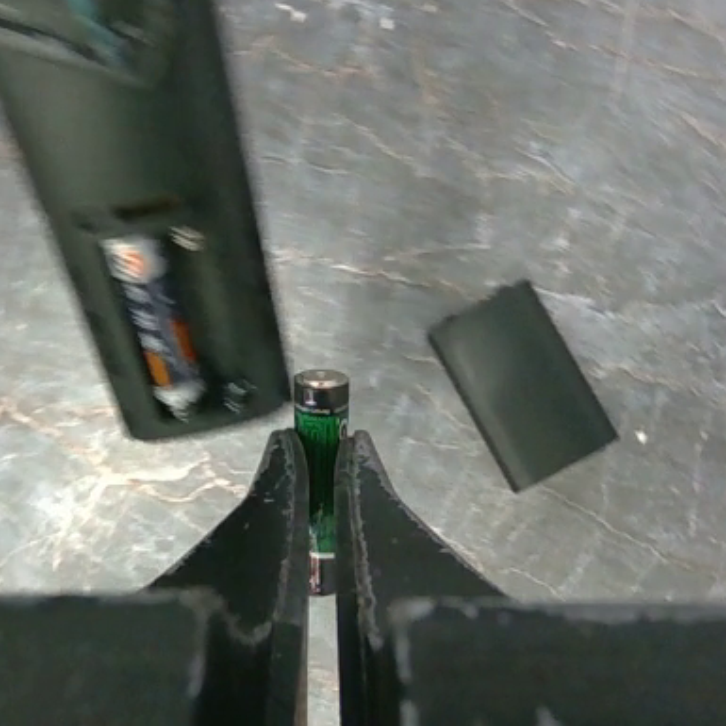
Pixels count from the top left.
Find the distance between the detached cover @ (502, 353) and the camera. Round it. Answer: I'd say 27 cm.
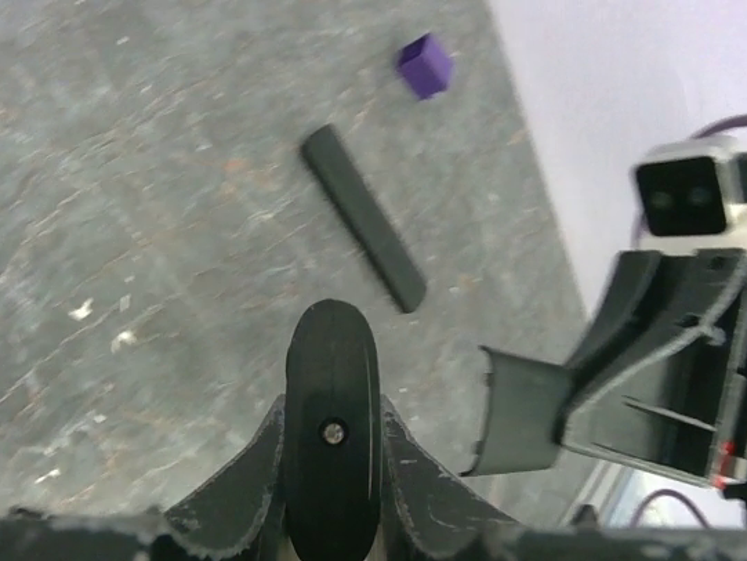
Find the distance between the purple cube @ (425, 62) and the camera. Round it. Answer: I'd say 51 cm.
